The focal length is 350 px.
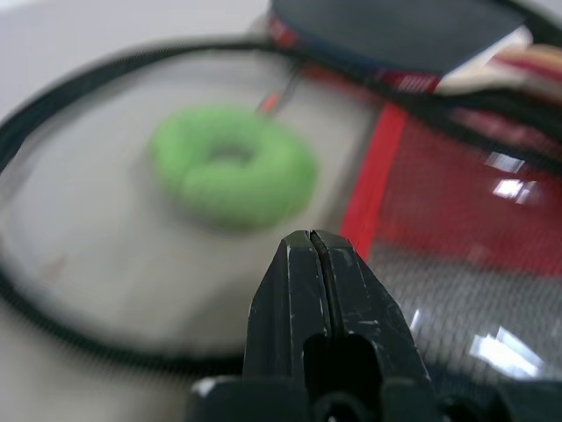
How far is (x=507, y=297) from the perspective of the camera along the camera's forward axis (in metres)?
0.113

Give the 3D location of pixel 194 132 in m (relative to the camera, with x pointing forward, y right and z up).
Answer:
(0.133, -0.033, 0.031)

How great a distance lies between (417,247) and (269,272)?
0.216 ft

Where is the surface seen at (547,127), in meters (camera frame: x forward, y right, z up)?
(0.159, 0.125, 0.040)

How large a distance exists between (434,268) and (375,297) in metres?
0.059

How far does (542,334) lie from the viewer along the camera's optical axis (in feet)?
0.350

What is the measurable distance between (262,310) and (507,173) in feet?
0.448

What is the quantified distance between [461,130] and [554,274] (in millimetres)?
72

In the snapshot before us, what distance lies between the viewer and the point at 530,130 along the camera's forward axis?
6.37 inches

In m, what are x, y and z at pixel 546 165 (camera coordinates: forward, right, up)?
(0.149, 0.117, 0.020)

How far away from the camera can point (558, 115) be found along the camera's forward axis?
16.5cm

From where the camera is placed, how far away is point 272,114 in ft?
0.560

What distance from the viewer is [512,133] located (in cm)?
16.1

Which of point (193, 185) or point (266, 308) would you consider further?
point (193, 185)

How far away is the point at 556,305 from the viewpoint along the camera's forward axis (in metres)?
0.112

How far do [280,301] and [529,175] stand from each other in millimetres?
141

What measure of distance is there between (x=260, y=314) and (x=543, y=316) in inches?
3.92

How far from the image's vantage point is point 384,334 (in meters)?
0.060

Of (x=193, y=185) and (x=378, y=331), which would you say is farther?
(x=193, y=185)

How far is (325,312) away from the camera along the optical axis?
63mm
